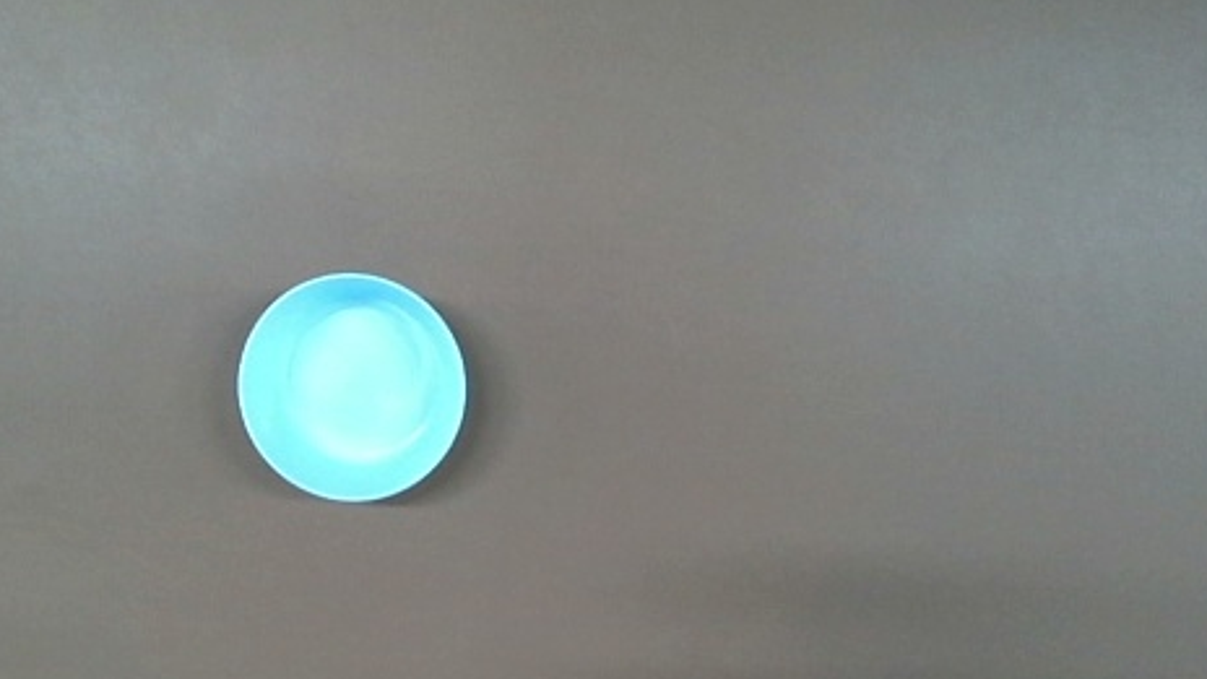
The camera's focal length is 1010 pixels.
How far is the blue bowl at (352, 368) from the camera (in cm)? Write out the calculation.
Real size: about 12.3 cm
Opposite edges: (351, 274), (351, 500)
Size in pixels = 500 - 274 = 226 px
Depth = focal length * real size / size in pixels = 1010 * 12.3 / 226 = 55.0 cm
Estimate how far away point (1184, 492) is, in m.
0.565
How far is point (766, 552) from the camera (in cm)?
57.8
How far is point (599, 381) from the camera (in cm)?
56.8
